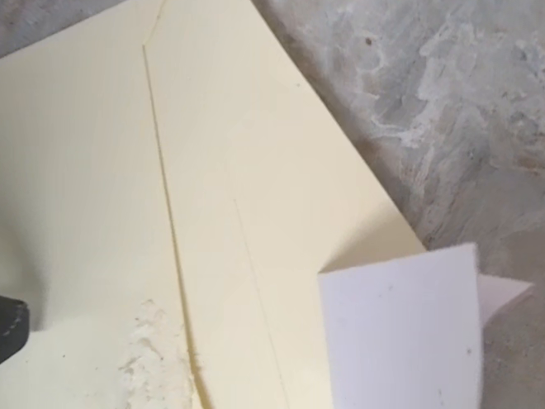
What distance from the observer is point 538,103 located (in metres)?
0.132

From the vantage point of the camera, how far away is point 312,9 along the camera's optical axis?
167mm

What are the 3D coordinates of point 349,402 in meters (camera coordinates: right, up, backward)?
(0.021, -0.050, -0.146)

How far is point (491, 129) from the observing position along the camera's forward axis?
0.138 meters

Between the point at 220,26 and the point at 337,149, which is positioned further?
the point at 220,26

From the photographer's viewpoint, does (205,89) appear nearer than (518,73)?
No

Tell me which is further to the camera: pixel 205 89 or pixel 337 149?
pixel 205 89

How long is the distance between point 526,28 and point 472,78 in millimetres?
18

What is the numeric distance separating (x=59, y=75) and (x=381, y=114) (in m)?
0.116

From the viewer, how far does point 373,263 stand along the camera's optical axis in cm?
14.1

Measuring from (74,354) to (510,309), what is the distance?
5.68 inches

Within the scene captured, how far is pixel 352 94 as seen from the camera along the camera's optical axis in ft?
0.521

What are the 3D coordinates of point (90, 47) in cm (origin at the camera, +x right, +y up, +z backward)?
(-5.4, 4.6, -21.0)

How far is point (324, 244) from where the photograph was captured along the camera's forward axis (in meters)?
0.159

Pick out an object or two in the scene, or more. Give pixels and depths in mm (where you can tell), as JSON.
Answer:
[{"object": "white letter", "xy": [408, 392]}, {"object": "envelope", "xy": [80, 239], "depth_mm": 207}]

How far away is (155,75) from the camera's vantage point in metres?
0.195

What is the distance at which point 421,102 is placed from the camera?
148 millimetres

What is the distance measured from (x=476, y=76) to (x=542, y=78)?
0.056 feet
